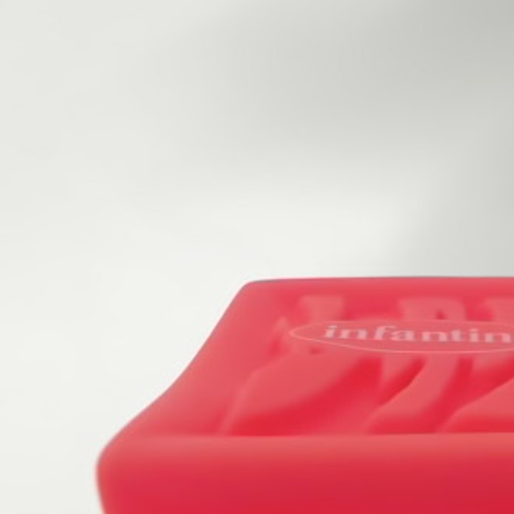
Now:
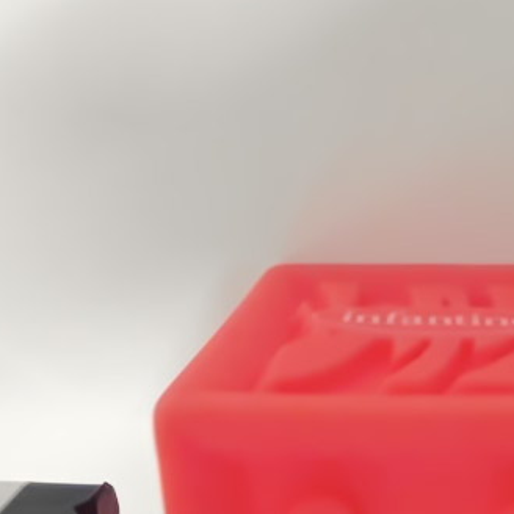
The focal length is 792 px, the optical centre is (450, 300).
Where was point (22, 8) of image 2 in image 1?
out of view
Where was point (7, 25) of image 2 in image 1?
out of view
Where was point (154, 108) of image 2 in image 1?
out of view
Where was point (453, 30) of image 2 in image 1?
out of view
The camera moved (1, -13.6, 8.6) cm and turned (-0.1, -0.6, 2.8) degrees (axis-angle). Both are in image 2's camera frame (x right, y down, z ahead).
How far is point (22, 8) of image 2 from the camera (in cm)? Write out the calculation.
Same point in image 1: out of view, so can't triangulate
Depth ≈ 11.3 cm
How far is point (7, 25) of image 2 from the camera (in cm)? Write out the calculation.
Same point in image 1: out of view, so can't triangulate
Depth ≈ 11.4 cm
